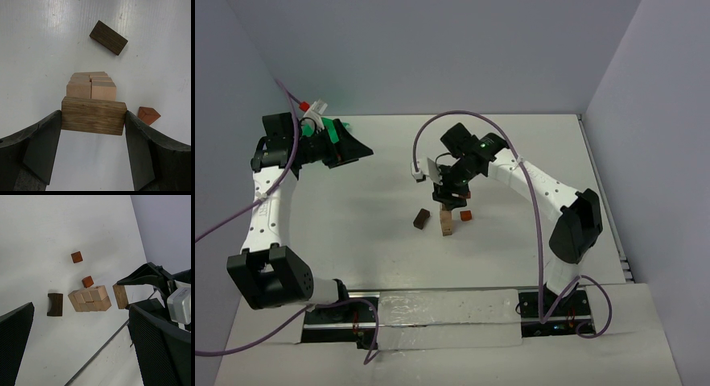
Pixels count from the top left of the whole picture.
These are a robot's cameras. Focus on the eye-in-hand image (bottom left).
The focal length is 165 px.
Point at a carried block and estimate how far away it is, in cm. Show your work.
Location: (120, 296)
Edge pixels: (118, 285), (124, 308)
Apparent size = √((124 − 118)² + (308 − 285)²) = 24 px
True size ≈ 5.7 cm
Distance from the camera = focal length × true size ÷ apparent size = 165 × 5.7 ÷ 24 = 39.2 cm
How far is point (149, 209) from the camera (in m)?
0.802
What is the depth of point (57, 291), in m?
0.461
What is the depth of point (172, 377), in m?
0.073
